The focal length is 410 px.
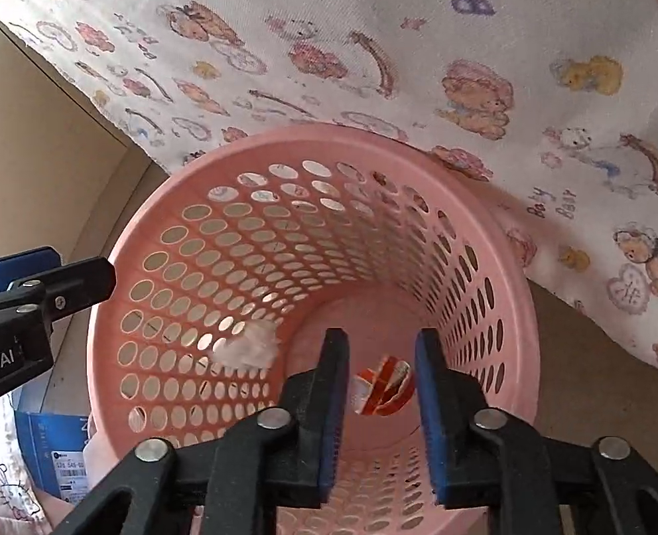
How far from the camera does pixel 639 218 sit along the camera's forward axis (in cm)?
12.8

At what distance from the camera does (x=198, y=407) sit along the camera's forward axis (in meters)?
0.28

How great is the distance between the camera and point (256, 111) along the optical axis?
0.715 feet

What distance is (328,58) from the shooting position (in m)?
0.13

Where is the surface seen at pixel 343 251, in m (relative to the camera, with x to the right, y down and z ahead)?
(0.012, -0.013, 0.339)

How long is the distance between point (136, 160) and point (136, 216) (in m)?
0.34

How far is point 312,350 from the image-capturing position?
1.325 feet

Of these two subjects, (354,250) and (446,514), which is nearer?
(446,514)

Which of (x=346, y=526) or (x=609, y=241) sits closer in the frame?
(x=609, y=241)

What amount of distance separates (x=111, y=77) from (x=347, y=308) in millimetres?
295

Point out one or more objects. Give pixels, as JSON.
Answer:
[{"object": "red-and-white wrapper", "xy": [383, 385]}]

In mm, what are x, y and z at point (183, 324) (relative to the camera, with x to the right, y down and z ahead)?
(-109, 43, 289)

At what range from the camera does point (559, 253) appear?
187 millimetres

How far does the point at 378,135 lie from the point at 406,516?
0.651ft

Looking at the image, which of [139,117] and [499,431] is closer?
[499,431]

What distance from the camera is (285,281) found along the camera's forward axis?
14.43 inches

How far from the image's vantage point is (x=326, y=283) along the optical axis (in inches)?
15.54

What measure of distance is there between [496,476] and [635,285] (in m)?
0.14
